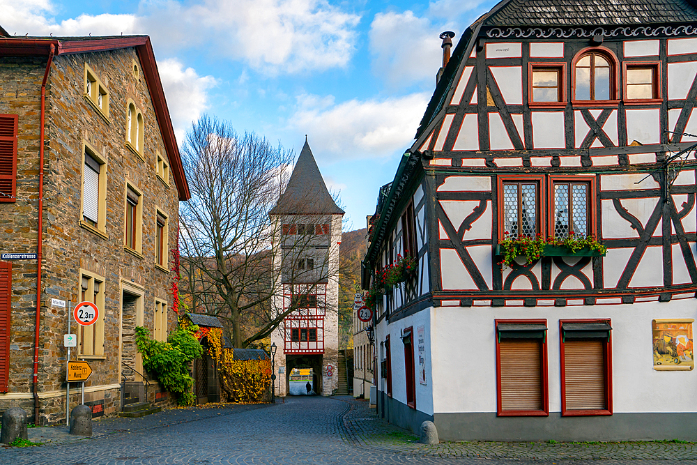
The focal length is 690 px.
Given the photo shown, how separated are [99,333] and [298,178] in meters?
35.6

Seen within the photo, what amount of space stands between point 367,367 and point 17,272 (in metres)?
30.3

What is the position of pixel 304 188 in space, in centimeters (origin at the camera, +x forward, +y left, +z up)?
(3869, 248, 246)

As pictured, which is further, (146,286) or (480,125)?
(146,286)

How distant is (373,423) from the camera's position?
18.7 m

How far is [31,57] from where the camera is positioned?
46.3 ft

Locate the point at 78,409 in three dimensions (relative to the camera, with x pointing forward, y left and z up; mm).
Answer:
(12664, 4946, -3242)

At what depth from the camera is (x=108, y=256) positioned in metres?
17.8

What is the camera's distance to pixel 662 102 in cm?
1276

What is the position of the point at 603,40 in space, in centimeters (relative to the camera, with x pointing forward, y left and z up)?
(1278, -472, 356)

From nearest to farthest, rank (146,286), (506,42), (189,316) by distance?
(506,42)
(146,286)
(189,316)

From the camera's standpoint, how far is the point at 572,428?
1207 centimetres

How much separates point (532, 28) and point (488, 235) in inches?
153

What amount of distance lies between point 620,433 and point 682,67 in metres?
6.77

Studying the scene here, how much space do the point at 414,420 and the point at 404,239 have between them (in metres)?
3.95

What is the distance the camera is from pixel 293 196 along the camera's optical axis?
34.7 meters

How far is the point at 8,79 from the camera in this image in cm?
1403

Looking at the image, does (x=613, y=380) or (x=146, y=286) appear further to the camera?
(x=146, y=286)

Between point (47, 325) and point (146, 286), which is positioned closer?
point (47, 325)

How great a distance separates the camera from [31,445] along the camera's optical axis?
11.0 meters

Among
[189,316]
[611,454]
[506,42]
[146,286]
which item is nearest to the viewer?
[611,454]

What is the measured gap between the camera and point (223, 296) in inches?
1307

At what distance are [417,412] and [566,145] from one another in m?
5.86
